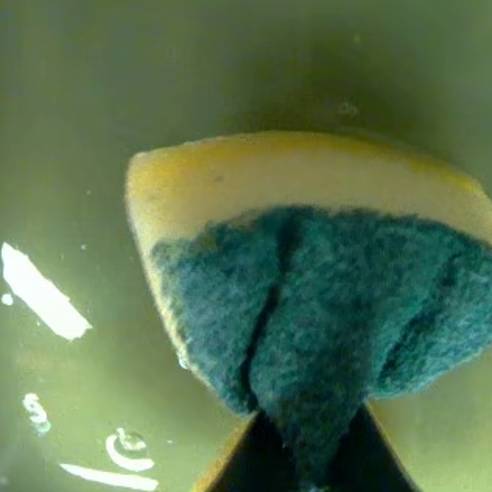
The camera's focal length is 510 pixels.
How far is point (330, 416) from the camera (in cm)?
7.3
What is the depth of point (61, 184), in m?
0.10
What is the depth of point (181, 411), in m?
0.12
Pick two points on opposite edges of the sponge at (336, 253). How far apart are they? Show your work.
Physical size ≈ 5.2 cm
Endpoints: (188, 365), (449, 168)
Apparent size = √((449 - 188)² + (365 - 168)²) = 327 px
